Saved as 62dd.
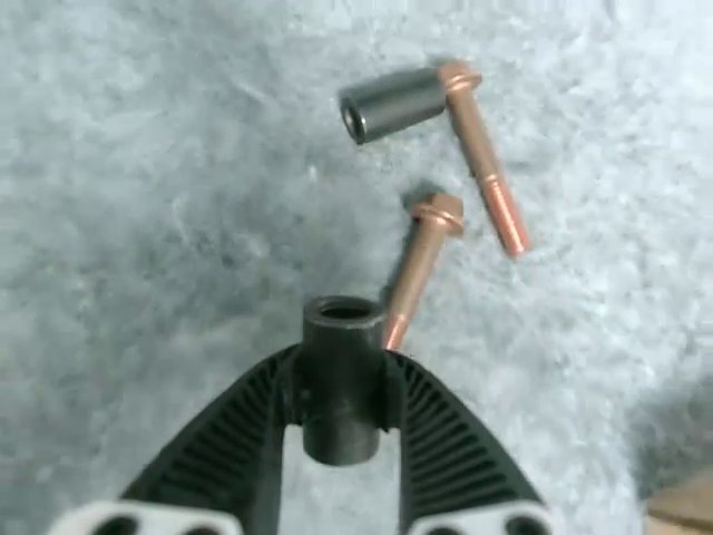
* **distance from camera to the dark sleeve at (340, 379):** 11.2 centimeters
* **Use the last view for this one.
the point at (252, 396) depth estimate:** 10.4 centimeters
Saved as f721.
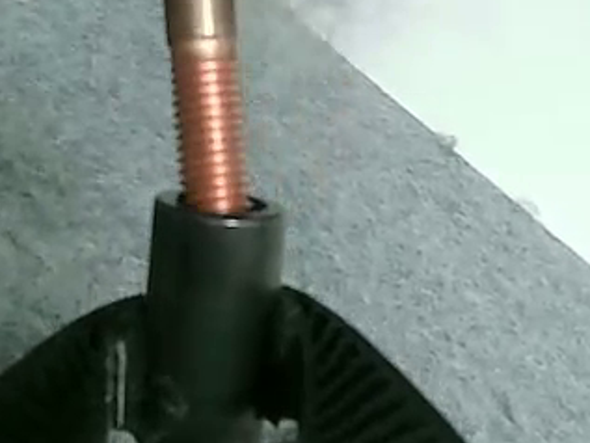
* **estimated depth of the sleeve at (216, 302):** 10.6 centimeters
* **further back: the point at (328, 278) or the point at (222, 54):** the point at (328, 278)
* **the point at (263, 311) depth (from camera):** 11.1 centimeters
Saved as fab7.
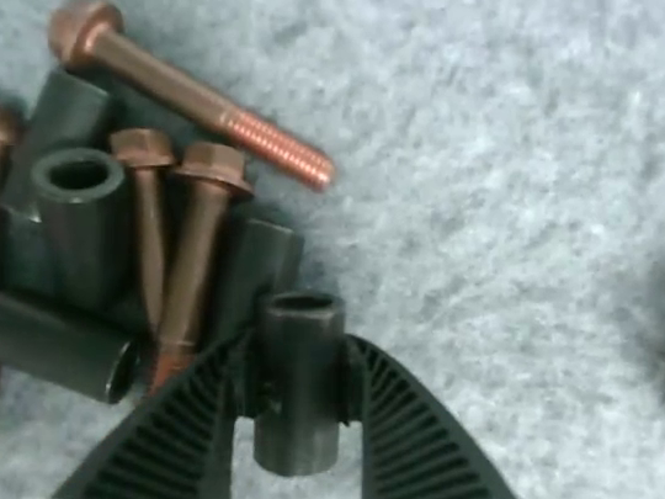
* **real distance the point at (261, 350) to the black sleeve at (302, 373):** 1.0 centimeters
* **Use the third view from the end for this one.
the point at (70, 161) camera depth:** 16.0 centimeters
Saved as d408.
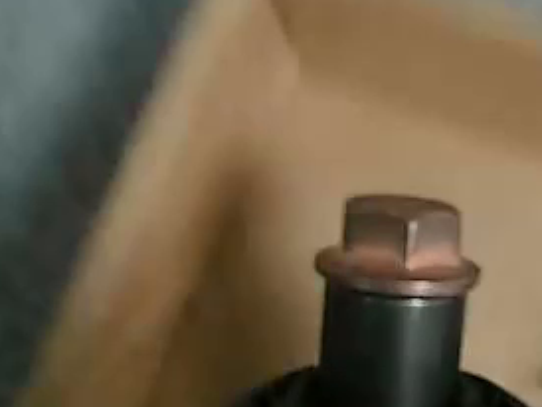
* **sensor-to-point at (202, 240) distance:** 17.1 centimeters
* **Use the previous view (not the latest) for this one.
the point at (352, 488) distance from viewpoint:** 13.4 centimeters
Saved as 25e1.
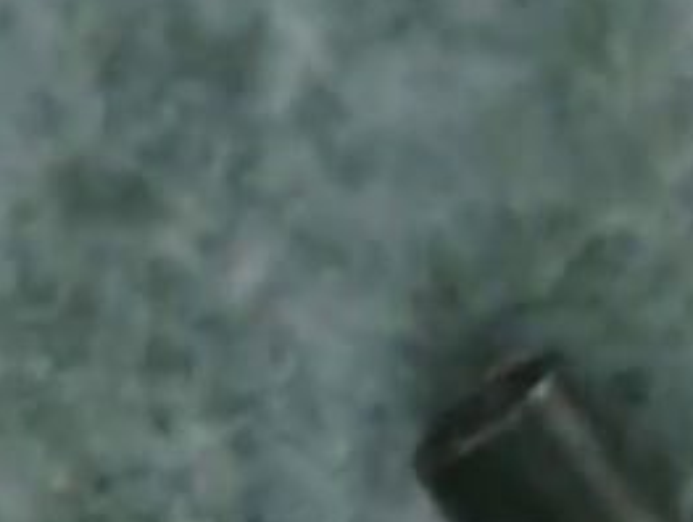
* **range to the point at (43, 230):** 12.3 centimeters
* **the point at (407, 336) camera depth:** 12.2 centimeters
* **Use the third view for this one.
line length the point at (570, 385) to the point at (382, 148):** 7.3 centimeters
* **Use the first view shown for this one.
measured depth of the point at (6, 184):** 15.5 centimeters
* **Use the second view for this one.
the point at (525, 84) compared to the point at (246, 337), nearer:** the point at (246, 337)
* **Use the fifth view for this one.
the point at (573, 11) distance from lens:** 12.2 centimeters
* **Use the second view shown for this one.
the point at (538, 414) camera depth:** 36.7 centimeters
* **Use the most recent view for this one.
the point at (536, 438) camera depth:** 11.1 centimeters
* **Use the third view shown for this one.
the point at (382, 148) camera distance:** 13.9 centimeters
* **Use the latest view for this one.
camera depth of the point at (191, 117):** 12.3 centimeters
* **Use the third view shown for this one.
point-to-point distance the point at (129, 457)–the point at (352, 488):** 6.6 centimeters
